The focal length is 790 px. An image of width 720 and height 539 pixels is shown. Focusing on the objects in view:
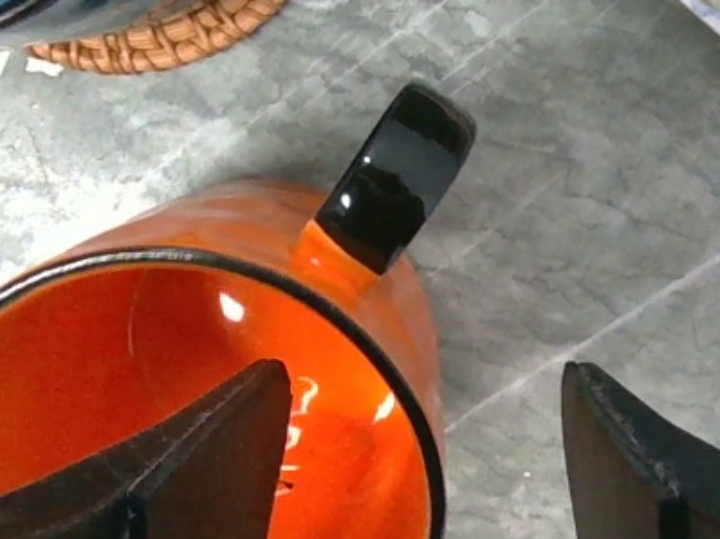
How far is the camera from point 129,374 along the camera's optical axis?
200 millimetres

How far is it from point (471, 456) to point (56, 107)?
0.468 ft

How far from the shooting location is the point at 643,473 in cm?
8.4

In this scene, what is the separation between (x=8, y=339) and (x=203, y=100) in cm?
8.4

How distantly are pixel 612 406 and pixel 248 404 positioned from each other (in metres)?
0.055

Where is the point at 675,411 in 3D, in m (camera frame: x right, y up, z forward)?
(0.089, -0.040, 0.210)

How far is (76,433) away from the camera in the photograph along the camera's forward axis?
174 mm

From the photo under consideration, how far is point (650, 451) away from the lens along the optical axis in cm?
9.1

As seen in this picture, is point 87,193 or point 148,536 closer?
point 148,536

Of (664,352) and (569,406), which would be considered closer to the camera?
(569,406)

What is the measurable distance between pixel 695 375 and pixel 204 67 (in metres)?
0.152

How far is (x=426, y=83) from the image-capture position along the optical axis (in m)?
0.193

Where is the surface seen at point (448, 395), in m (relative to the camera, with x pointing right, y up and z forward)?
(0.025, -0.035, 0.215)

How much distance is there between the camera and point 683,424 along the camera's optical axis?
0.691 feet

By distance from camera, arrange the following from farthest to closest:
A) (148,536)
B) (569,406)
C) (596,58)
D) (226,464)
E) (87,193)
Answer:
(87,193)
(596,58)
(569,406)
(226,464)
(148,536)

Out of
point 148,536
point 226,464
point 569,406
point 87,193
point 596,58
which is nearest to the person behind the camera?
point 148,536

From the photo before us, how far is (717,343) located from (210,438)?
152 millimetres

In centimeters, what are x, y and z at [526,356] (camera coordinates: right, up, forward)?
(4.6, -2.4, 21.0)

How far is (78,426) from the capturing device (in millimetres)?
176

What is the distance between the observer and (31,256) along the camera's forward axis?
21.6 cm

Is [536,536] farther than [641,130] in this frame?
Yes

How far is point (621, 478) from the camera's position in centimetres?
9.1

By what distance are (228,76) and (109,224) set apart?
50 millimetres
